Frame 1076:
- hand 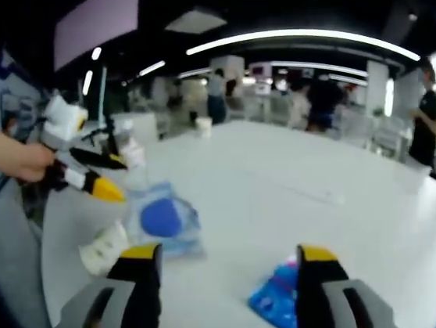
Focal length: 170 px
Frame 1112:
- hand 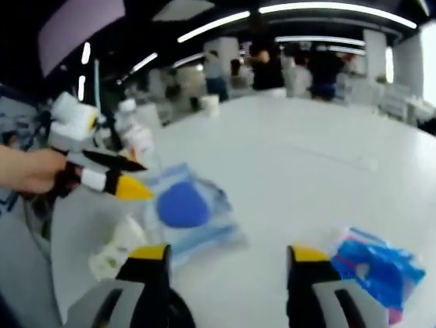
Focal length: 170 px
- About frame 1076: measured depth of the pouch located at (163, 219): 278 mm.
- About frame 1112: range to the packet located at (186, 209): 234 mm.
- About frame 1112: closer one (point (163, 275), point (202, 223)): Point (163, 275).
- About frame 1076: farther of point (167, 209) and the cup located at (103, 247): Point (167, 209).
